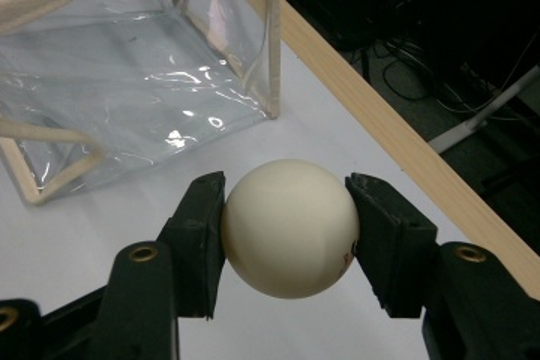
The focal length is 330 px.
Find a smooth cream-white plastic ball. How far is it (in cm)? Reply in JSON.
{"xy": [290, 215], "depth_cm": 8.2}
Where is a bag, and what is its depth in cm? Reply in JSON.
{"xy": [101, 84], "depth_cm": 33.1}
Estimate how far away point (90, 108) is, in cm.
31.4
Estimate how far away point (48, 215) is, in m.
0.253
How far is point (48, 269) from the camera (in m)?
0.233
